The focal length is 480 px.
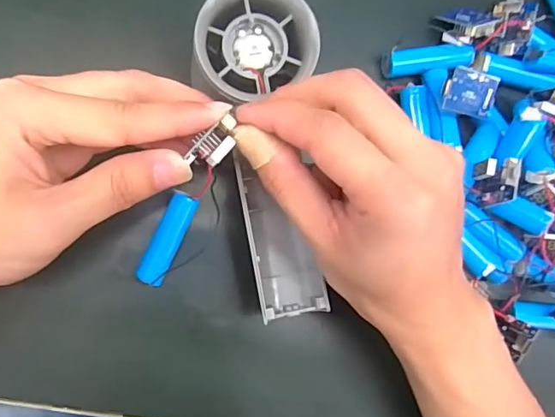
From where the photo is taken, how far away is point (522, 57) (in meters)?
0.296

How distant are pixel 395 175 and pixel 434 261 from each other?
0.131 ft

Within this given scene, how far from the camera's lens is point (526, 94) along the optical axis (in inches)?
11.58

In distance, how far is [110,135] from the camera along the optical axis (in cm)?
18.1

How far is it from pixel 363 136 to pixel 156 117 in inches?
3.17

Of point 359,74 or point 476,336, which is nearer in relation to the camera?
point 359,74

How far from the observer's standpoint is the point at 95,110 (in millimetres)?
178

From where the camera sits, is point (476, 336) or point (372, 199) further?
point (476, 336)

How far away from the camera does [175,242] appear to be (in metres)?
0.248

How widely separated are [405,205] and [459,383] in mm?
104

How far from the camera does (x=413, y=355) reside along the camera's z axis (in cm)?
23.2

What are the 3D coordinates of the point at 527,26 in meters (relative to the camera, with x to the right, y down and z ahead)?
(0.140, -0.103, 0.295)

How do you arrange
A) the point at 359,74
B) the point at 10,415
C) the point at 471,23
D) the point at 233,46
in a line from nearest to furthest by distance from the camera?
the point at 359,74
the point at 233,46
the point at 471,23
the point at 10,415

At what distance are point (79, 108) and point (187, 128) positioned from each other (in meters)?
0.042

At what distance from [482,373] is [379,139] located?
12.5 centimetres

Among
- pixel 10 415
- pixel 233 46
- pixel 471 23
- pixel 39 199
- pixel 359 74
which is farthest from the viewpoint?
pixel 10 415

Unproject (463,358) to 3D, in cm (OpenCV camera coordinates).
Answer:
(8.2, 6.8, 22.9)

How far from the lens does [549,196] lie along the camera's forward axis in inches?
10.91

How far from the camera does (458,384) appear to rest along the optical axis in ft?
0.760

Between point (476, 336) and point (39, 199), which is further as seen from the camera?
point (476, 336)

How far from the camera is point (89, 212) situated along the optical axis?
0.181 meters

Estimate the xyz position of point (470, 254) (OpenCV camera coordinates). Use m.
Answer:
(0.098, 0.024, 0.264)

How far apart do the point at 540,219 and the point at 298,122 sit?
16.2 cm
